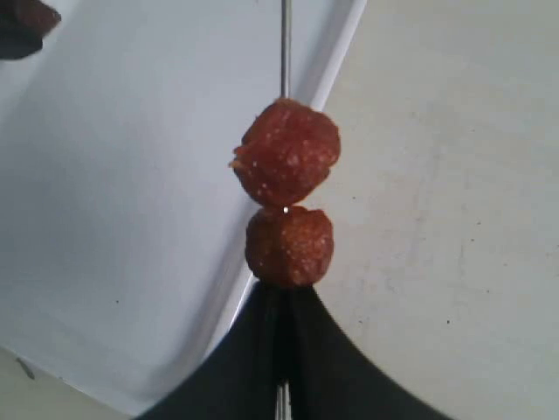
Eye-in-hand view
1. Could you check which is nearer to the camera, the spot at (238, 40) or the spot at (243, 349)?
the spot at (243, 349)
2. how about the spot at (509, 45), is it farther than 4 in from the camera
(yes/no)
yes
3. The spot at (283, 338) vs the spot at (88, 155), which is nearer the lens?
the spot at (283, 338)
4. how about the spot at (404, 191), is it farther than 10 in from the camera
(yes/no)
no
5. Find the distance between the spot at (436, 44) and the camera. Round it.
9 in
